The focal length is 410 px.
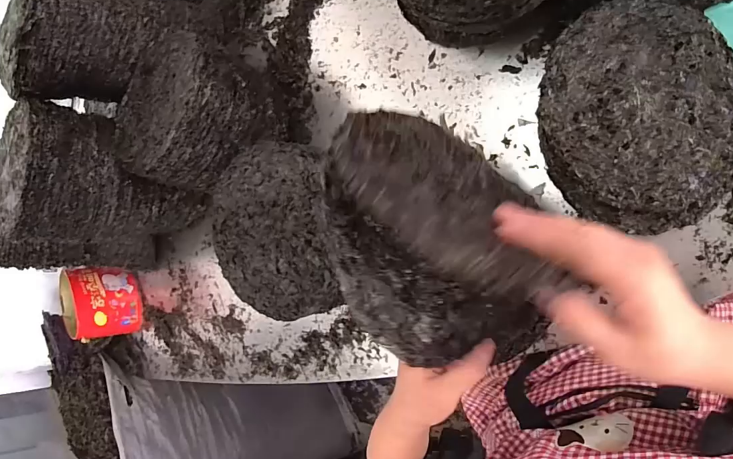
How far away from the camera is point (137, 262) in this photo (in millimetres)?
752

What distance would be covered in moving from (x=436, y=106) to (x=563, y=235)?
291 mm

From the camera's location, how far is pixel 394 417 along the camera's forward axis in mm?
300

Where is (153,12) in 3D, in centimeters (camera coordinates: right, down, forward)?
(-36.6, -33.2, 53.7)

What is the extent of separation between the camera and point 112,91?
52.7cm

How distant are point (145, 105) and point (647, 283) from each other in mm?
559

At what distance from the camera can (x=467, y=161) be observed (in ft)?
1.059

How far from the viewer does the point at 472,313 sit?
269 millimetres

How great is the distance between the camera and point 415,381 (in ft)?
0.923

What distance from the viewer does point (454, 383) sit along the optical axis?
0.880 ft

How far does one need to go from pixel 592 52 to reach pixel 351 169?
0.818 feet

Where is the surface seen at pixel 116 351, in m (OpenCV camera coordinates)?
(-0.653, 0.327, 0.883)

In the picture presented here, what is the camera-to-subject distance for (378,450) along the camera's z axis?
0.319 m

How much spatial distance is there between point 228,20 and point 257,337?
1.760 feet

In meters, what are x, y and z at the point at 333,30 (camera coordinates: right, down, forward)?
(-0.054, -0.275, 0.529)

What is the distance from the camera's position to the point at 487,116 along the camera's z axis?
0.422 metres
